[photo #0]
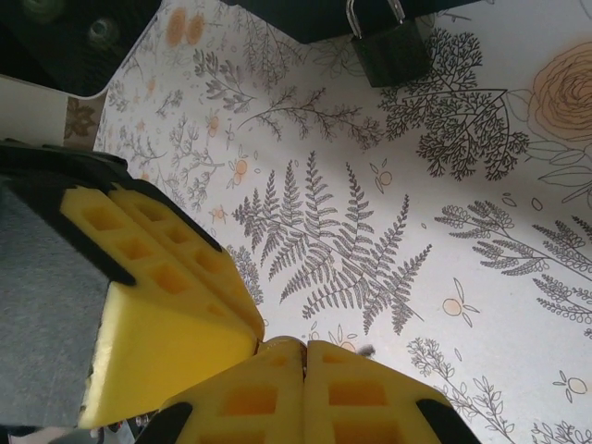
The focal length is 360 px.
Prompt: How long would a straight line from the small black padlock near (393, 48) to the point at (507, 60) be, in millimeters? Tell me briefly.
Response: It comes to 50 mm.

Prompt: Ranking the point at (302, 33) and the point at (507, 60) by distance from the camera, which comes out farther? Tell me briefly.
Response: The point at (302, 33).

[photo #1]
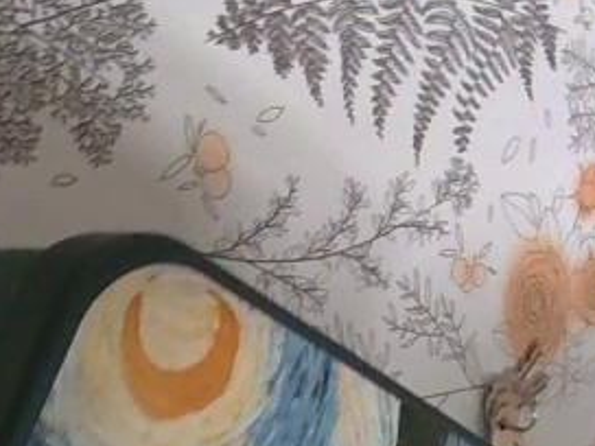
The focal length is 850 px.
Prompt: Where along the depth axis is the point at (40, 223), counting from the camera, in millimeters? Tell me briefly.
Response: Estimated at 180 mm.

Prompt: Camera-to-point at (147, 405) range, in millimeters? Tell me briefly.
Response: Close to 109 mm.

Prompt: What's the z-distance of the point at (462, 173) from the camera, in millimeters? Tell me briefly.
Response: 281 mm or so.

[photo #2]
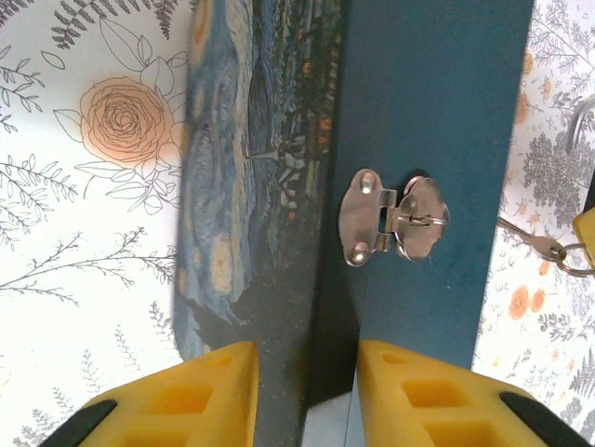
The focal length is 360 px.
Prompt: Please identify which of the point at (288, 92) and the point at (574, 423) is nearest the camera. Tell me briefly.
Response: Looks like the point at (288, 92).

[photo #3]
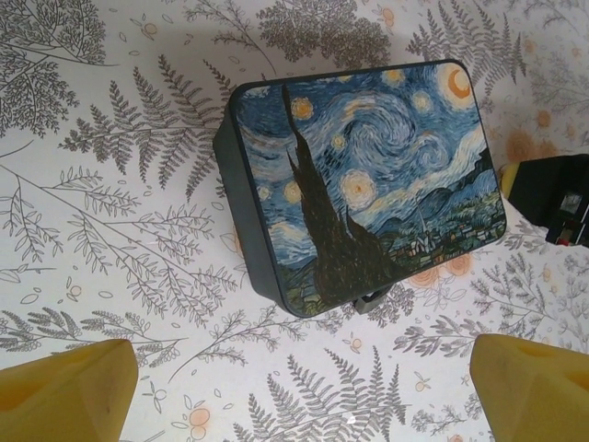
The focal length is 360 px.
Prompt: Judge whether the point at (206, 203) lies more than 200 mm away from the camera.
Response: Yes

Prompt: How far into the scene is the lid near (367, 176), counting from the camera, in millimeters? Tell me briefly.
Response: The depth is 210 mm.

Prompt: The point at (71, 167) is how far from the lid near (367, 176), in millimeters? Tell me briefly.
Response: I'd say 182 mm.

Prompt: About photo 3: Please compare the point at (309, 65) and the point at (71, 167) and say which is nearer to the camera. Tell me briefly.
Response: The closer one is the point at (71, 167).

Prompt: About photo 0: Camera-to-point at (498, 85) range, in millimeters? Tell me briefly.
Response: Looks like 160 mm.

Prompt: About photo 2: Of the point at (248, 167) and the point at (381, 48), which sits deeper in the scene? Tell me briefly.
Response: The point at (248, 167) is further away.

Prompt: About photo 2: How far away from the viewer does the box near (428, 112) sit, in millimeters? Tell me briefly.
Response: Around 99 mm.

